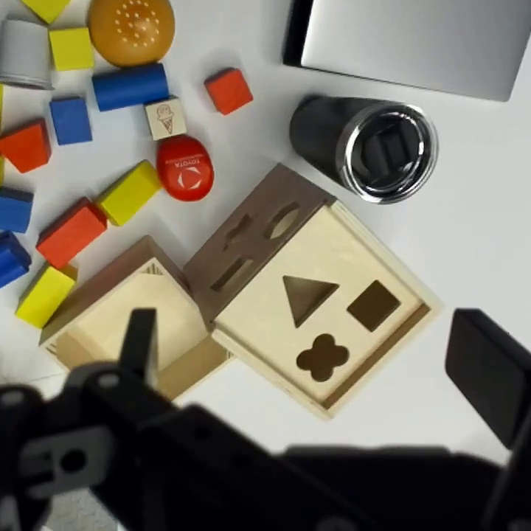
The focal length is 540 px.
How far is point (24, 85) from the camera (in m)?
0.44
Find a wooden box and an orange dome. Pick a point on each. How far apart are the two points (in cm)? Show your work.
Wooden box: pixel (314, 303), depth ≈ 44.3 cm
Orange dome: pixel (130, 24), depth ≈ 43.2 cm
Difference in the image plane ≈ 26.9 cm
Depth difference = 44.3 − 43.2 = 1.1 cm
Total distance = √(difference in the image plane² + depth difference²) = √(26.9² + 1.1²) = 26.9 cm
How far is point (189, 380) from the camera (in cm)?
51.8
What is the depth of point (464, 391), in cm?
15.1
